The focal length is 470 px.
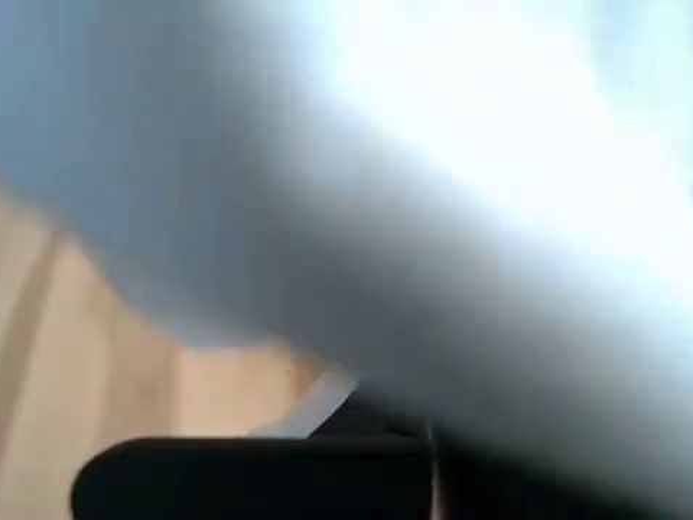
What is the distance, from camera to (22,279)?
0.329m

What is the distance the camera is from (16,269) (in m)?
0.332

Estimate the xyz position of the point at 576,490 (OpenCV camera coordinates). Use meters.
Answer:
(0.019, 0.019, 0.038)

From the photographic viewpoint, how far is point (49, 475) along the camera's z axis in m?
0.259

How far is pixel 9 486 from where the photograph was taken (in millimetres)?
247

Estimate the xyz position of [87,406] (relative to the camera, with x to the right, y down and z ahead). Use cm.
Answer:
(-15.9, 9.0, 29.2)

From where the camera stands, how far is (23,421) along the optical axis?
0.271 metres

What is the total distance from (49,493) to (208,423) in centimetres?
30.7

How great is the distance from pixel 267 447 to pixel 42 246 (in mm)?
386

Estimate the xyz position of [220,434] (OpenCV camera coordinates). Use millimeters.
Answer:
(-85, 117, 319)

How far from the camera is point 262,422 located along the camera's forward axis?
33.9 centimetres

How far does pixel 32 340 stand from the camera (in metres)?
0.304

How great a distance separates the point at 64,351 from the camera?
308 mm

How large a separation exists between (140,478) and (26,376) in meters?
0.312

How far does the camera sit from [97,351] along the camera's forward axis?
0.319 meters

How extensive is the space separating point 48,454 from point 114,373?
6.1 cm
